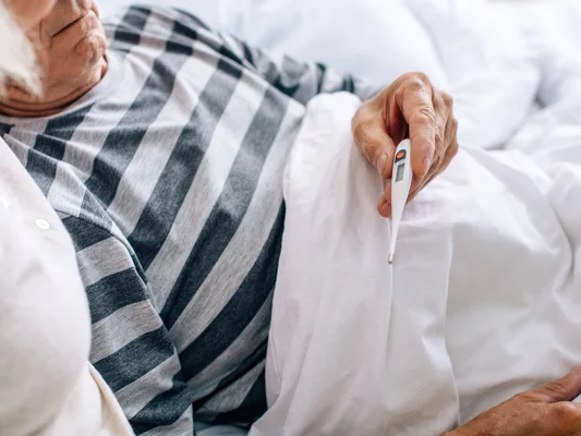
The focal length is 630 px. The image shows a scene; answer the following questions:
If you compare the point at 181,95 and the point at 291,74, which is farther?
the point at 291,74

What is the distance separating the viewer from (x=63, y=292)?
1.93 feet

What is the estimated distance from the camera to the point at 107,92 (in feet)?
2.93

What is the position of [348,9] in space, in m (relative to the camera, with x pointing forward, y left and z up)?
(1.28, -0.12, 0.43)

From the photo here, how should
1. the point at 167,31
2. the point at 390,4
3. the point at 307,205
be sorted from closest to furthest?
the point at 307,205 → the point at 167,31 → the point at 390,4

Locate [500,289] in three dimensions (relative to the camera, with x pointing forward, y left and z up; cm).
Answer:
(82, -27, -9)

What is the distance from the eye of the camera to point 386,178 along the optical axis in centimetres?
75

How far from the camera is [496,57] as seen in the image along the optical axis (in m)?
1.22

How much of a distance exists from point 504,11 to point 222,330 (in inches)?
40.3

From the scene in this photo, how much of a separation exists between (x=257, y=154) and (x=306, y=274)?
231 mm

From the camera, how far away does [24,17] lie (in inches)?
28.0

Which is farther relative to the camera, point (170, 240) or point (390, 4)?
point (390, 4)

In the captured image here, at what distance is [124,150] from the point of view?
0.85m

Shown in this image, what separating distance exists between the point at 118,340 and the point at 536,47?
962 mm

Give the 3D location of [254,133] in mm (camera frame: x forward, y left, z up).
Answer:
(956, 55, 128)

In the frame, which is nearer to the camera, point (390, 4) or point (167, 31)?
point (167, 31)

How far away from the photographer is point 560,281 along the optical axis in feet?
2.68

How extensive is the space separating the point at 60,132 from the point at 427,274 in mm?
507

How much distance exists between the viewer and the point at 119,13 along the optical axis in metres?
1.06

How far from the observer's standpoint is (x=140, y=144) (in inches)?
33.8

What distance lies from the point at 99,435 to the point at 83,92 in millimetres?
468

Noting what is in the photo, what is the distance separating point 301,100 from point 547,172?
0.43 meters

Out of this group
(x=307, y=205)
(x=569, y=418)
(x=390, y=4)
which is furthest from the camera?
(x=390, y=4)
